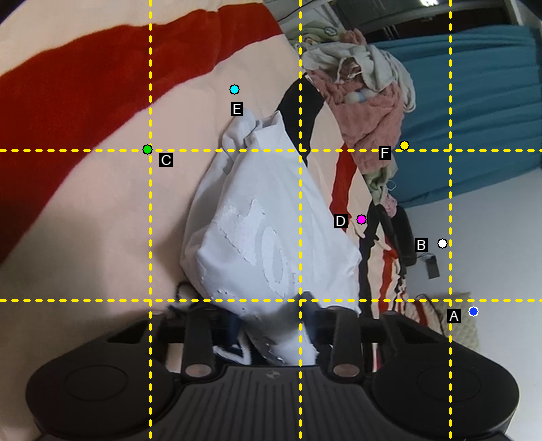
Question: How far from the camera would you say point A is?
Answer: About 3.9 feet

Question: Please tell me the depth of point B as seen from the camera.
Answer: About 5.6 feet

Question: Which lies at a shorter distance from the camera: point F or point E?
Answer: Point E

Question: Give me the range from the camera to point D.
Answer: About 2.1 feet

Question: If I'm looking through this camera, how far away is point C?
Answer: About 0.4 feet

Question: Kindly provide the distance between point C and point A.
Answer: About 5.9 feet

